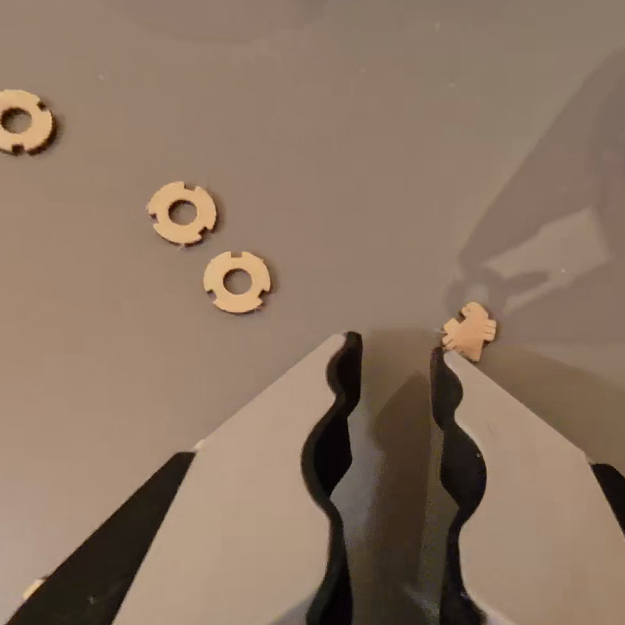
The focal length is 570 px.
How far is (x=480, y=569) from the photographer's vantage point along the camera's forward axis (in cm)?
6.8

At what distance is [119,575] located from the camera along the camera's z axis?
2.96 inches

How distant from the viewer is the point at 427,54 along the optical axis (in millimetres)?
189

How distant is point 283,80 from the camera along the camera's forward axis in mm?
185

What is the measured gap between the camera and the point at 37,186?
0.174 m

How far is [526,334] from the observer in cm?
16.2

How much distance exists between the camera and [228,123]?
0.181 metres

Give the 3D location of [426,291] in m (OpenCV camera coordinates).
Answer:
(0.035, -0.005, 0.166)

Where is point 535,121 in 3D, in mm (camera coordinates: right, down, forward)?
(73, -59, 183)

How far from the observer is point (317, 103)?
0.183m

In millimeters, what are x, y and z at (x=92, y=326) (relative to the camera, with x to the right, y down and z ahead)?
(-55, 6, 162)

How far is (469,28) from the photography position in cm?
19.2
